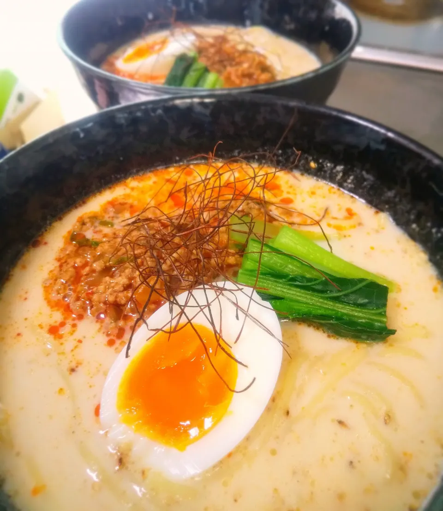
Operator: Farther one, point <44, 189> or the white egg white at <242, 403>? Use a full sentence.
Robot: Ranking point <44, 189> and the white egg white at <242, 403> by depth, the farther comes out as point <44, 189>.
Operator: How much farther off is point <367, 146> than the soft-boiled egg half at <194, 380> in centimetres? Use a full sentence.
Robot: The extra depth of point <367, 146> over the soft-boiled egg half at <194, 380> is 3.6 cm.
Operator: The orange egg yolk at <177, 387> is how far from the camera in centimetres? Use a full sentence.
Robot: Along the camera's viewing axis, the orange egg yolk at <177, 387> is 14.4 cm out.
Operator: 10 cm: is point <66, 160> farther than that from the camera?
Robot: yes
